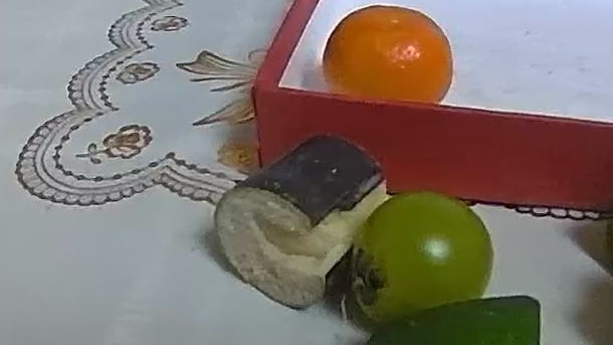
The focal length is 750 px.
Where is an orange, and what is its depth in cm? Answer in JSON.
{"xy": [383, 52], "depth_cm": 23.9}
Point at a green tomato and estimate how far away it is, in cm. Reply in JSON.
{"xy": [422, 252], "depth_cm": 16.5}
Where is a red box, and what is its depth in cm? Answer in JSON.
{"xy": [612, 66], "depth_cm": 29.4}
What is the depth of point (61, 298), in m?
0.18
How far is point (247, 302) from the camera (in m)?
0.19
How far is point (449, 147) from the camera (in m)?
0.21
